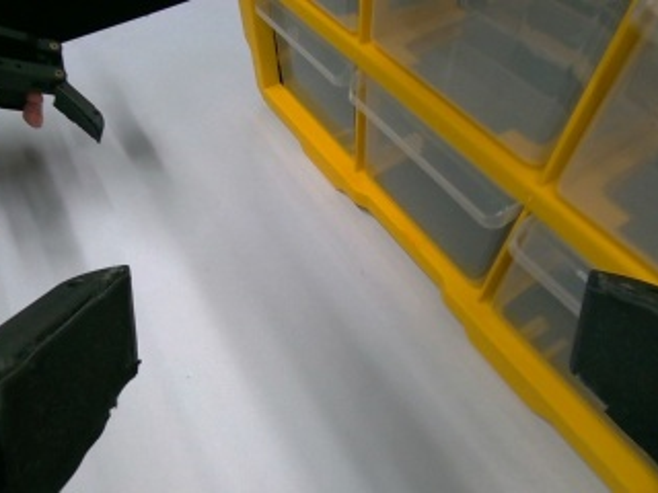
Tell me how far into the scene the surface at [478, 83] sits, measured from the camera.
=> Approx. 18.6 centimetres
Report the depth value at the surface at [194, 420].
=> Approx. 24.7 centimetres
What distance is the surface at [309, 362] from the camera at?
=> Approx. 26.4 centimetres
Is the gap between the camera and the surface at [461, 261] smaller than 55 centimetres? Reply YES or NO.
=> YES
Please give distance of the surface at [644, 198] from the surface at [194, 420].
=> Approx. 23.2 centimetres
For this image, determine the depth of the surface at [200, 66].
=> Approx. 43.8 centimetres
